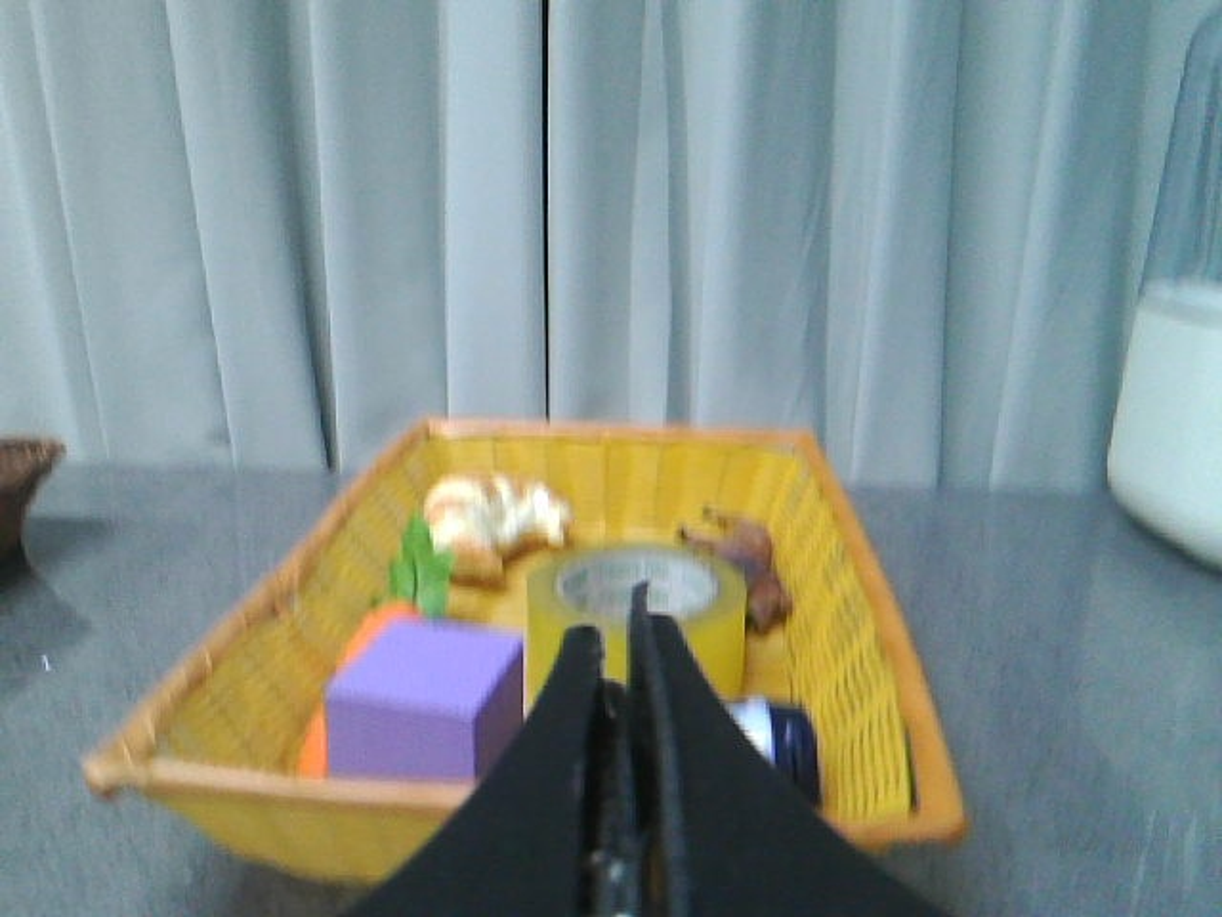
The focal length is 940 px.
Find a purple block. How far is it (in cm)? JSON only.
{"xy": [426, 705], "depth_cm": 34.3}
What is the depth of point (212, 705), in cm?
37.2
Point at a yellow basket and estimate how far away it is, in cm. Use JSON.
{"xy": [210, 746], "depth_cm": 36.0}
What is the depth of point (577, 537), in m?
0.639
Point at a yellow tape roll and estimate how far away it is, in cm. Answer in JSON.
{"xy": [583, 587], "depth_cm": 49.8}
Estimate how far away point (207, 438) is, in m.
0.838
